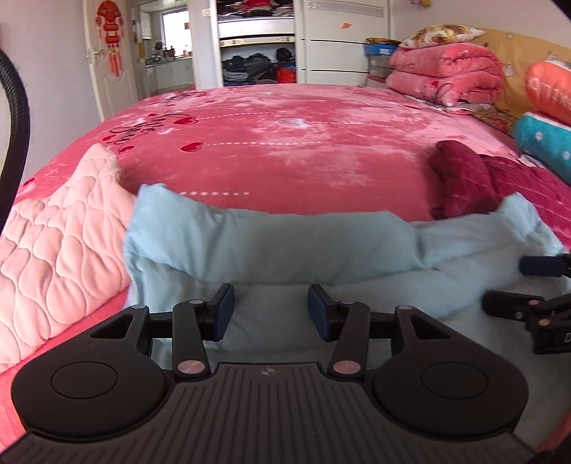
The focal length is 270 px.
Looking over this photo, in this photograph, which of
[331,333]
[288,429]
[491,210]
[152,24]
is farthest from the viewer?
[152,24]

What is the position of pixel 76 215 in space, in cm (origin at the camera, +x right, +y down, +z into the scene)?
(-20.4, -1.2, 22.6)

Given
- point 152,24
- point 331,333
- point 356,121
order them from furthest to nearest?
1. point 152,24
2. point 356,121
3. point 331,333

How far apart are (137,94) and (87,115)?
85.6cm

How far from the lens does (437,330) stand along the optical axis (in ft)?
0.24

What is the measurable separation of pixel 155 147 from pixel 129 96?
238.9 cm

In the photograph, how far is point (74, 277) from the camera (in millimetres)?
185

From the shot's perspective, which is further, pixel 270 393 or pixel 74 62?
pixel 74 62

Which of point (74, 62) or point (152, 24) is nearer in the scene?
point (74, 62)

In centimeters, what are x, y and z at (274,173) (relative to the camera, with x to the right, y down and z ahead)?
(0.6, -8.2, 40.4)

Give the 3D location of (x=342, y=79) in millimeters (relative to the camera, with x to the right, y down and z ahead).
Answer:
(634, -1309, 2032)

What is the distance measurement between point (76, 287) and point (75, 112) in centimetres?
216.3

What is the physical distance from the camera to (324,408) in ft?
0.15

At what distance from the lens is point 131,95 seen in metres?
2.27

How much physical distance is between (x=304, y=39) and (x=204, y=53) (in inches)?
35.83

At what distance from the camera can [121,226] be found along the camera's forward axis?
226 millimetres

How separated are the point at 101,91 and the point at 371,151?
238.8 centimetres

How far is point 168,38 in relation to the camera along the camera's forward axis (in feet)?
11.88

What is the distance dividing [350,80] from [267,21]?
90.6 centimetres

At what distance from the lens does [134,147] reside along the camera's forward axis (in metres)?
0.55

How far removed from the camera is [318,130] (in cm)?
56.0

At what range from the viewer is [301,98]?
89.2 cm
